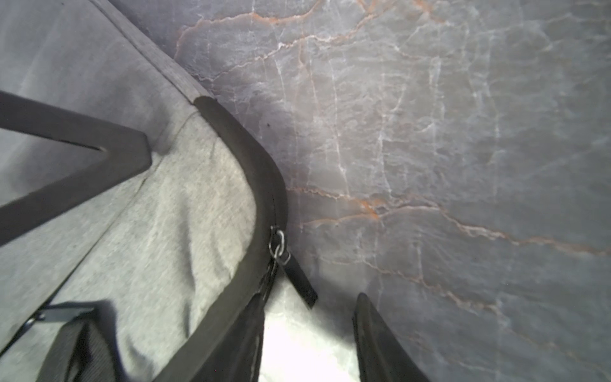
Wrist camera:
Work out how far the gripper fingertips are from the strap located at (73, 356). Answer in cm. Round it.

Approximately 12 cm

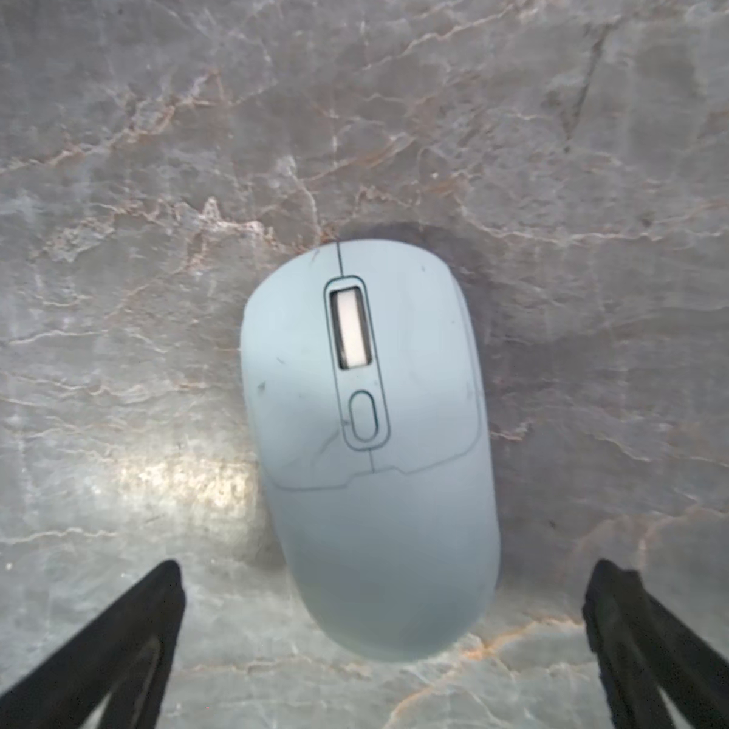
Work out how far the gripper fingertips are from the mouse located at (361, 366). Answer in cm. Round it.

Approximately 5 cm

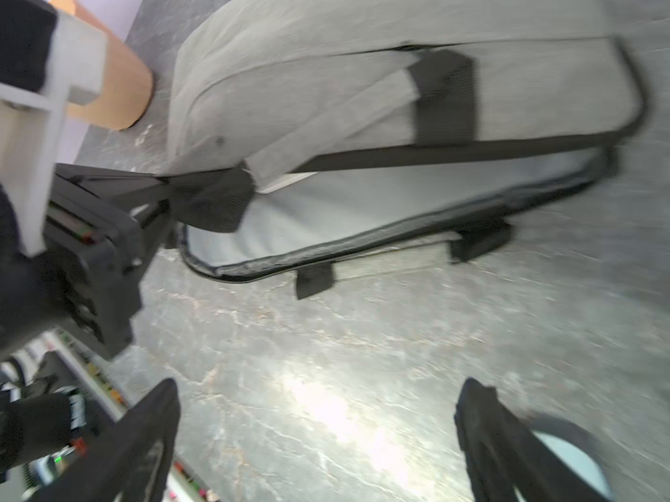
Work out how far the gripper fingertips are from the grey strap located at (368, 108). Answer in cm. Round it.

Approximately 14 cm

